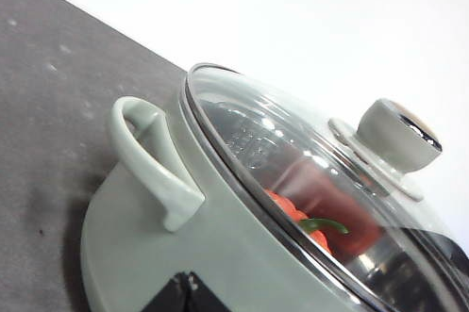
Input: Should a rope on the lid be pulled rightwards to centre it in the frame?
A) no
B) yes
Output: A
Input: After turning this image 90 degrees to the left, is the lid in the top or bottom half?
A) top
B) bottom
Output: A
